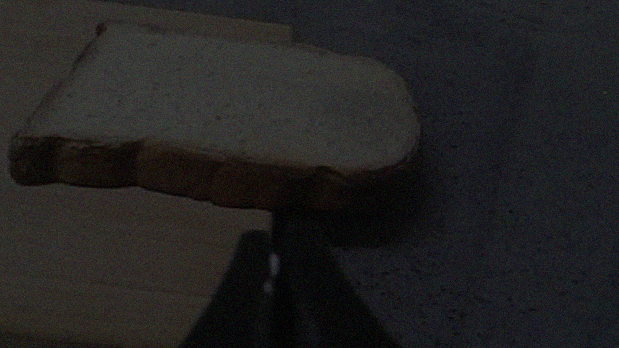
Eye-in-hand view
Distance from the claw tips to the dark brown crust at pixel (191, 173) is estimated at 14.1 centimeters.
